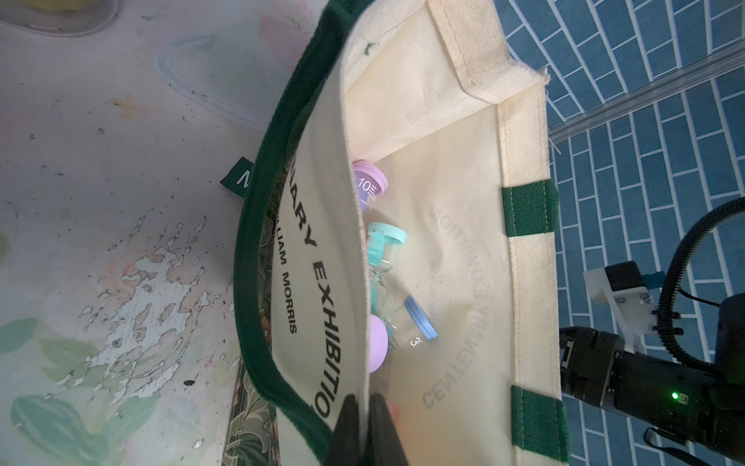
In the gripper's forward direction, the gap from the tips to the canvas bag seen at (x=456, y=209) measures 7.0 in.
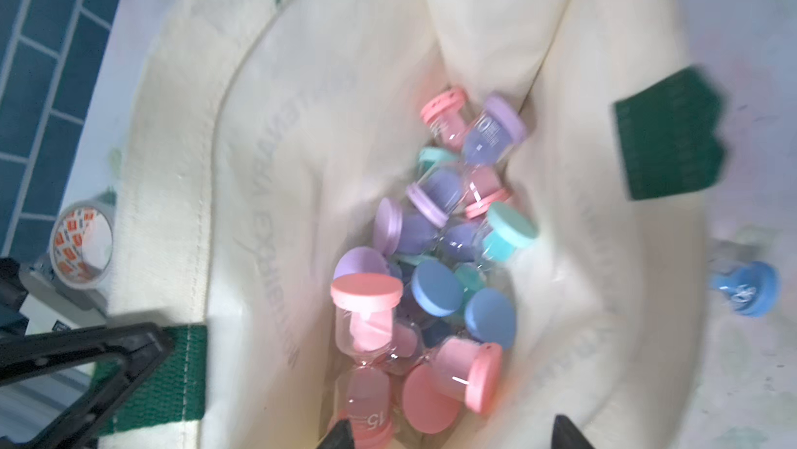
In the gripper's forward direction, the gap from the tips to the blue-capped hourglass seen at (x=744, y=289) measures 6.5 in.
